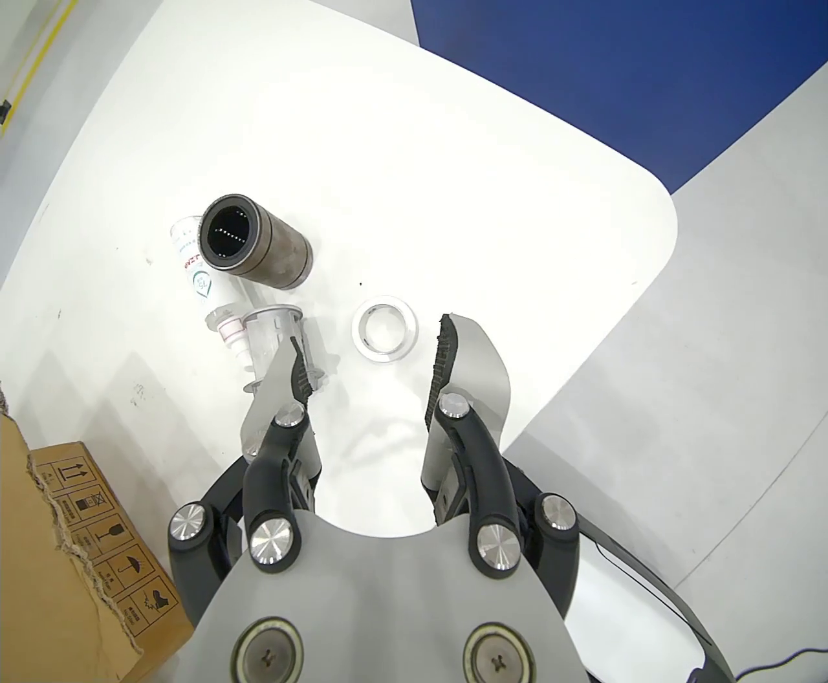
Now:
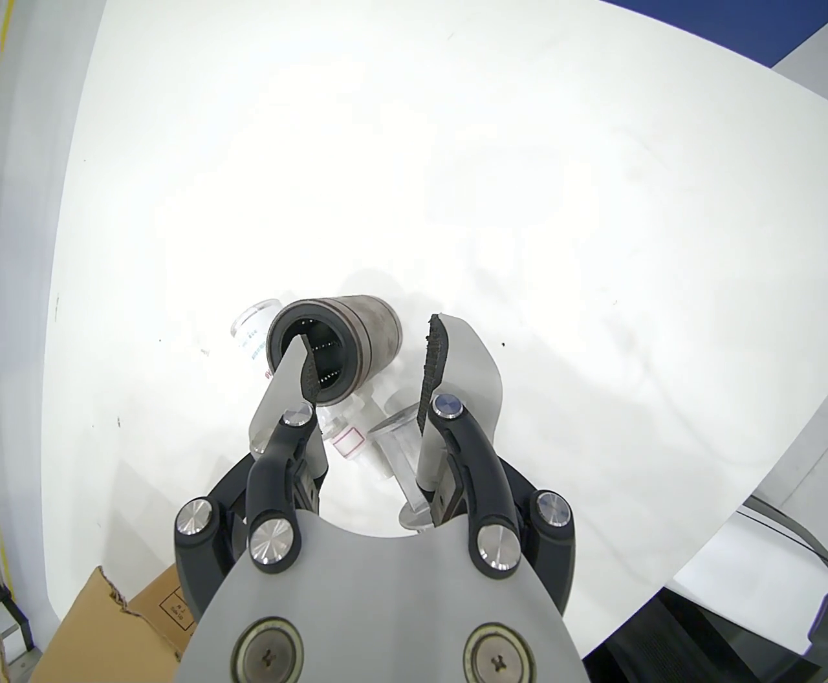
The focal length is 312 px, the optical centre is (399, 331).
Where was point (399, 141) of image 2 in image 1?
[327, 132]
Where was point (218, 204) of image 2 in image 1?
[196, 152]
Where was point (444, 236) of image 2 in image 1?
[341, 199]
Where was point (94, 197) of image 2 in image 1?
[106, 132]
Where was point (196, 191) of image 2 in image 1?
[183, 140]
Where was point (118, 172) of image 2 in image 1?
[131, 117]
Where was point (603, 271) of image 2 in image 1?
[437, 239]
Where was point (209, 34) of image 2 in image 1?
[227, 40]
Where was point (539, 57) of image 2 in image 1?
[424, 97]
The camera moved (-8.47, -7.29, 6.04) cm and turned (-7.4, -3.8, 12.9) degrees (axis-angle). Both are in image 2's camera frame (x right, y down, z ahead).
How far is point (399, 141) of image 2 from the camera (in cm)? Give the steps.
In image 1: (327, 132)
Lens distortion: small
With the camera's turn undone = (327, 132) rotated by (7.4, 3.8, -12.9) degrees = (292, 96)
Parallax in x = 292 − 399 = -107 px
Pixels from centre = 292 − 399 = -107 px
Depth = (focal length × move right − pixels from centre × move ahead) ÷ parallax = (312 × (-8.47) − (-107) × 6.04) ÷ (-107) = (-2642.64 − (-646.28)) ÷ (-107) = -1996.36 ÷ (-107) = 18.7 cm
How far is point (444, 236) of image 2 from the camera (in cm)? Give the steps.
In image 1: (341, 199)
Lens distortion: small
With the camera's turn undone = (341, 199) rotated by (7.4, 3.8, -12.9) degrees = (325, 166)
Parallax in x = 325 − 444 = -119 px
Pixels from centre = 325 − 399 = -74 px
Depth = (focal length × move right − pixels from centre × move ahead) ÷ parallax = (312 × (-8.47) − (-74) × 6.04) ÷ (-119) = (-2642.64 − (-446.96)) ÷ (-119) = -2195.68 ÷ (-119) = 18.5 cm
